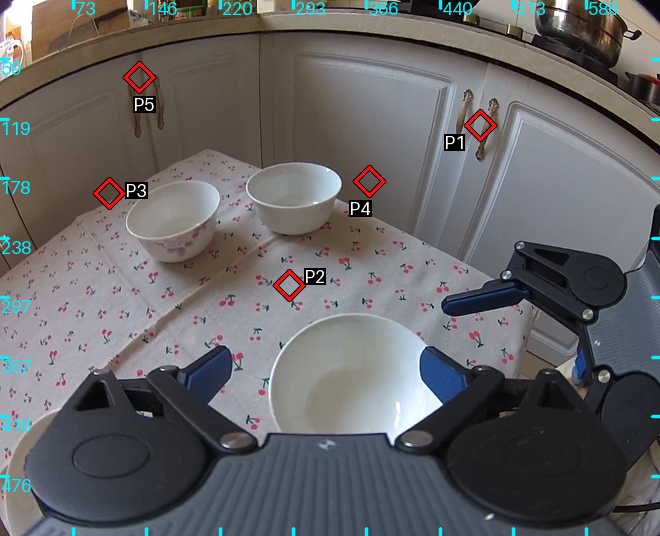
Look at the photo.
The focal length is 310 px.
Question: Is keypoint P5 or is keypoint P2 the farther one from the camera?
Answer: keypoint P5

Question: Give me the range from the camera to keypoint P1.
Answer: 52.4 cm

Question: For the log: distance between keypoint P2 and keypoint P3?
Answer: 60.3 cm

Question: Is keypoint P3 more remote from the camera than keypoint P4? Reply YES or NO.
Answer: NO

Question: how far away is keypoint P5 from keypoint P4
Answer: 65.3 cm

